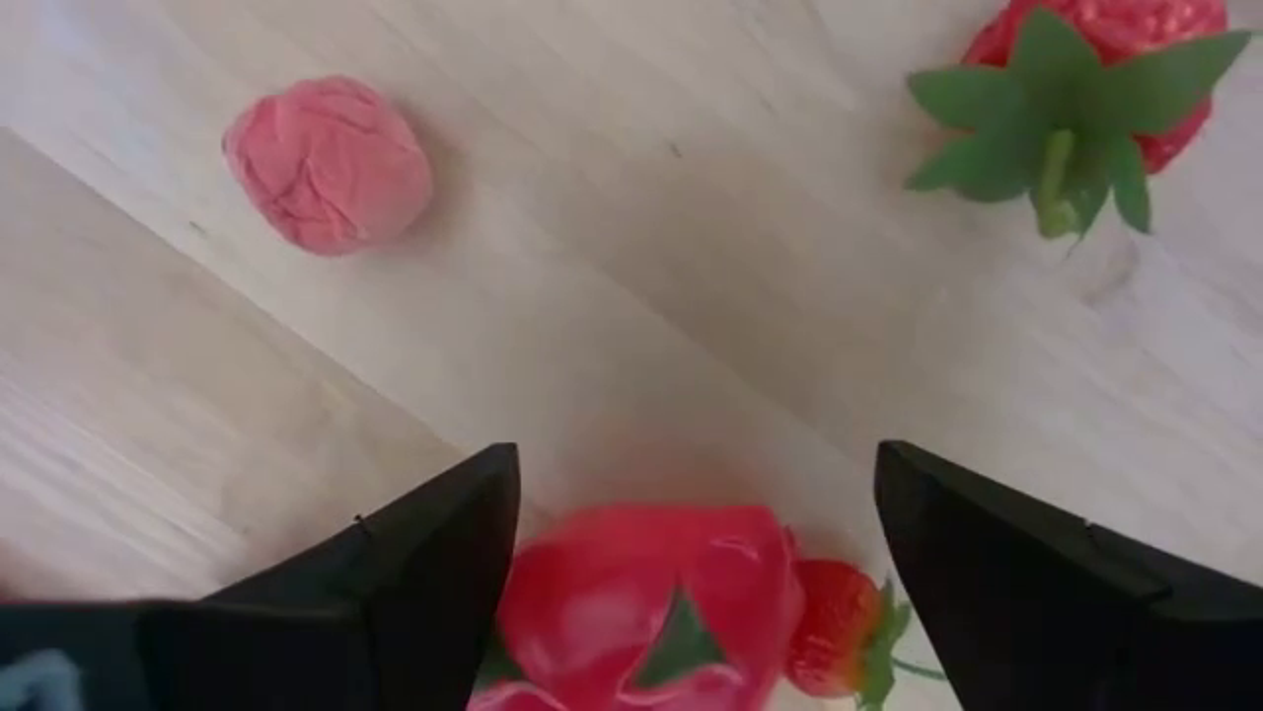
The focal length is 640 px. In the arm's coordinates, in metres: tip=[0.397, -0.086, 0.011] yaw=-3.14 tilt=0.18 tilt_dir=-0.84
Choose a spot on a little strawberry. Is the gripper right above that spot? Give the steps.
Little strawberry: pixel (839, 623)
Where the gripper would land: (696, 468)
Error right in the picture ≈ 0.026 m
Error up in the picture ≈ -0.030 m
Picture right, in the arm's axes = (cos(yaw), sin(yaw)) = (cos(-3.14), sin(-3.14)) = (-1.000, -0.002)
Picture up, in the arm's axes = (-sin(yaw), cos(yaw)) = (0.002, -1.000)
Move = error right × picture right + error up × picture up = 0.026 × (-1.000, -0.002) + (-0.030) × (0.002, -1.000) = (-0.026, 0.030) m
New position = tip + move = (0.397, -0.086) + (-0.026, 0.030) = (0.371, -0.056) m
Distance to move = √((-0.026)² + 0.030²) = 0.040 m
Lined up (within 0.02 m)? 0.040 ≥ 0.02, so no
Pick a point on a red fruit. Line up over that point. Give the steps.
Red fruit: pixel (652, 605)
Where the gripper would land: (696, 468)
Error right in the picture ≈ -0.005 m
Error up in the picture ≈ -0.009 m
Picture right, in the arm's axes = (cos(yaw), sin(yaw)) = (cos(-3.14), sin(-3.14)) = (-1.000, -0.002)
Picture up, in the arm's axes = (-sin(yaw), cos(yaw)) = (0.002, -1.000)
Move = error right × picture right + error up × picture up = -0.005 × (-1.000, -0.002) + (-0.009) × (0.002, -1.000) = (0.005, 0.009) m
New position = tip + move = (0.397, -0.086) + (0.005, 0.009) = (0.402, -0.077) m
Distance to move = √(0.005² + 0.009²) = 0.010 m
Lined up before the move (within 0.02 m)? 0.010 < 0.02, so yes
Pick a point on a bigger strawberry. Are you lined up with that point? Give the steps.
Bigger strawberry: pixel (1078, 79)
Where the gripper would land: (696, 468)
Error right in the picture ≈ 0.047 m
Error up in the picture ≈ 0.060 m
Picture right, in the arm's axes = (cos(yaw), sin(yaw)) = (cos(-3.14), sin(-3.14)) = (-1.000, -0.002)
Picture up, in the arm's axes = (-sin(yaw), cos(yaw)) = (0.002, -1.000)
Move = error right × picture right + error up × picture up = 0.047 × (-1.000, -0.002) + 0.060 × (0.002, -1.000) = (-0.047, -0.060) m
New position = tip + move = (0.397, -0.086) + (-0.047, -0.060) = (0.350, -0.146) m
Distance to move = √((-0.047)² + (-0.060)²) = 0.076 m
Lined up (within 0.02 m)? 0.076 ≥ 0.02, so no
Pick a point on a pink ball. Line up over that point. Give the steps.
Pink ball: pixel (330, 162)
Where the gripper would land: (696, 468)
Error right in the picture ≈ -0.056 m
Error up in the picture ≈ 0.050 m
Picture right, in the arm's axes = (cos(yaw), sin(yaw)) = (cos(-3.14), sin(-3.14)) = (-1.000, -0.002)
Picture up, in the arm's axes = (-sin(yaw), cos(yaw)) = (0.002, -1.000)
Move = error right × picture right + error up × picture up = -0.056 × (-1.000, -0.002) + 0.050 × (0.002, -1.000) = (0.056, -0.050) m
New position = tip + move = (0.397, -0.086) + (0.056, -0.050) = (0.453, -0.136) m
Distance to move = √(0.056² + (-0.050)²) = 0.075 m
Lined up before the move (within 0.02 m)? 0.075 ≥ 0.02, so no
